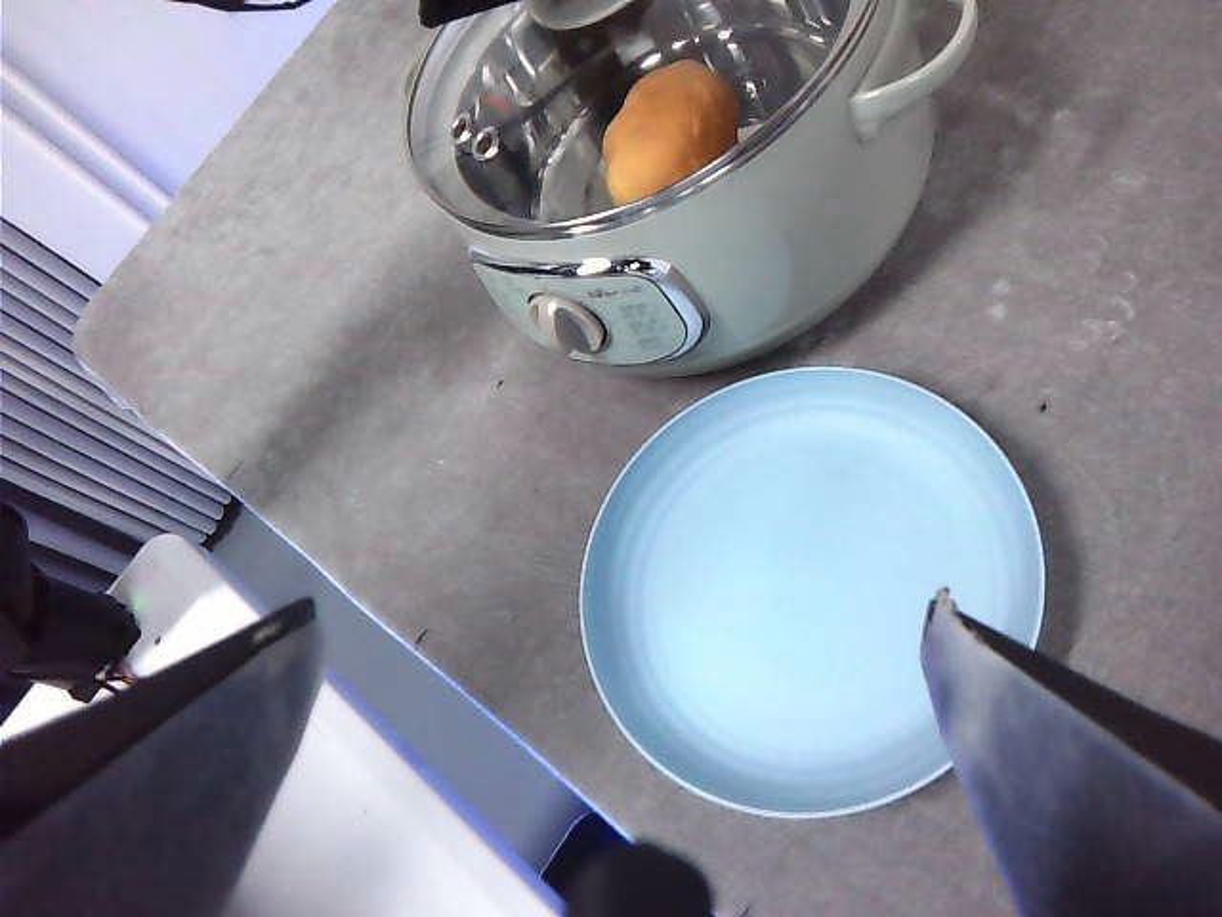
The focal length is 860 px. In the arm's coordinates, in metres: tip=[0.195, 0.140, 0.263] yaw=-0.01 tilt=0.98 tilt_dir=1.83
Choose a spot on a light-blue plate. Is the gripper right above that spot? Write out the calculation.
Light-blue plate: at (778, 535)
Spot straight below the gripper: (861, 852)
Offset right in the picture ≈ -0.018 m
Offset up in the picture ≈ 0.134 m
Picture right, in the arm's axes = (cos(yaw), sin(yaw)) = (cos(-0.01), sin(-0.01)) = (1.000, -0.010)
Picture up, in the arm's axes = (-sin(yaw), cos(yaw)) = (0.010, 1.000)
Move = offset right × picture right + offset up × picture up = -0.018 × (1.000, -0.010) + 0.134 × (0.010, 1.000) = (-0.017, 0.134) m
Target = tip + move = (0.195, 0.140) + (-0.017, 0.134) = (0.178, 0.274) m
Distance to move = √((-0.017)² + 0.134²) = 0.135 m
Lined up (within 0.02 m)? 0.135 ≥ 0.02, so no
